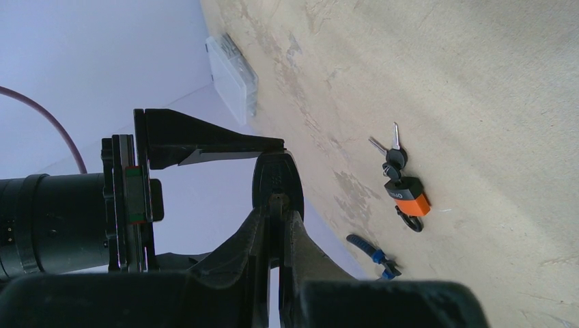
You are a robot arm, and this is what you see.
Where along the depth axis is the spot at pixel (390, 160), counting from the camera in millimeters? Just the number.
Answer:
339
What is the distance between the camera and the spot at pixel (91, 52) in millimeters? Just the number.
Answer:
634
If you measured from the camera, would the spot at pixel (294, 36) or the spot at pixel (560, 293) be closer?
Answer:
spot at pixel (560, 293)
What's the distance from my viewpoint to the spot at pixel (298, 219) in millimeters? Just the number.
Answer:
121
